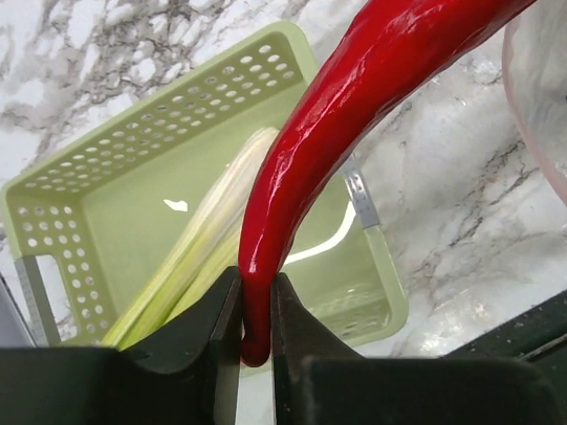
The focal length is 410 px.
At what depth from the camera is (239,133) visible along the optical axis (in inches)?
14.26

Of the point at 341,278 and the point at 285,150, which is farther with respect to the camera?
the point at 341,278

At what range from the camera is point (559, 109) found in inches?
11.28

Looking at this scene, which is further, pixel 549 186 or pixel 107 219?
pixel 107 219

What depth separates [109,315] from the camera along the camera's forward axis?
39.7cm

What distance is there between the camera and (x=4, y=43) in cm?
46.2

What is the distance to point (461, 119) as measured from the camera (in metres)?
0.307

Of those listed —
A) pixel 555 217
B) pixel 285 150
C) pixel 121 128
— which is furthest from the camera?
pixel 121 128

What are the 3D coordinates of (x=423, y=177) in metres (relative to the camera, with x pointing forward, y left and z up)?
(0.315, -0.106, 0.026)

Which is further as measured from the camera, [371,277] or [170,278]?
[371,277]

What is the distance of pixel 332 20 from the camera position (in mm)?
339

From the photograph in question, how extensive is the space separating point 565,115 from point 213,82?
245 mm

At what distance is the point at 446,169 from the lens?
12.21 inches

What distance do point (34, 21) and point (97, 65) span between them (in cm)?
10.7

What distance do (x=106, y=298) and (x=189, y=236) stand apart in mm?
153

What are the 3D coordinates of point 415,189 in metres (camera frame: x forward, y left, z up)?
(0.317, -0.101, 0.017)

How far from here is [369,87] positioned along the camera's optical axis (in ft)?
0.329

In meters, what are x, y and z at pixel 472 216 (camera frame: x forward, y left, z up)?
(0.304, -0.138, -0.003)

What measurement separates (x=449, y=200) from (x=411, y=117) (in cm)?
6.9

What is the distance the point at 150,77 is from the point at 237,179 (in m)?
0.167

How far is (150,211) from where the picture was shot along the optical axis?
0.393 meters

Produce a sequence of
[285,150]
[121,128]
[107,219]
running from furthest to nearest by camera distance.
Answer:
[107,219] > [121,128] > [285,150]

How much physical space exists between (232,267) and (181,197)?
252 millimetres
